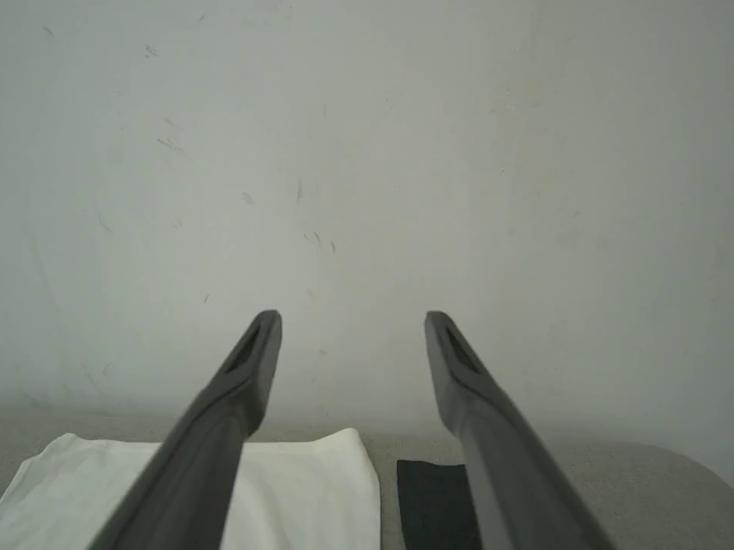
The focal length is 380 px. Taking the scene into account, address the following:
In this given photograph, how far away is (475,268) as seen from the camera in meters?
0.435

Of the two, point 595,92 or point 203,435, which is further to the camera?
point 595,92

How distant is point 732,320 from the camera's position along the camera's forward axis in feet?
1.400

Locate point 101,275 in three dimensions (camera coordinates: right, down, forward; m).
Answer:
(-0.361, 0.001, 0.496)

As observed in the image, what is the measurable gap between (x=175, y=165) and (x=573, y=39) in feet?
1.387

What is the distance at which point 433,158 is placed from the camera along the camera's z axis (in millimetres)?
391

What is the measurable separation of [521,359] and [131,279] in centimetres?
51.9

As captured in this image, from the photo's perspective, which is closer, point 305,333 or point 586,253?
point 586,253

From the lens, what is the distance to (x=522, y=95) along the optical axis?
35.9 cm

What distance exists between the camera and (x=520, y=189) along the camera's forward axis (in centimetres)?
39.5

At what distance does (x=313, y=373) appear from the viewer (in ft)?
1.716

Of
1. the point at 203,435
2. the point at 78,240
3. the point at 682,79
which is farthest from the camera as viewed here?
the point at 78,240

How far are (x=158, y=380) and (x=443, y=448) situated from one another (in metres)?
0.430

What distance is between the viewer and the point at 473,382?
0.084 meters

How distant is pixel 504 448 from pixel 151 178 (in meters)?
0.480

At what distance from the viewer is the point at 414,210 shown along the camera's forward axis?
1.363 ft

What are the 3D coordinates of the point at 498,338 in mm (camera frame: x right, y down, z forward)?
(161, 79, 469)

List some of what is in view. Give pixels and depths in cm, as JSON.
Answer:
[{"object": "wall", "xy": [358, 153], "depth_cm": 39.7}]
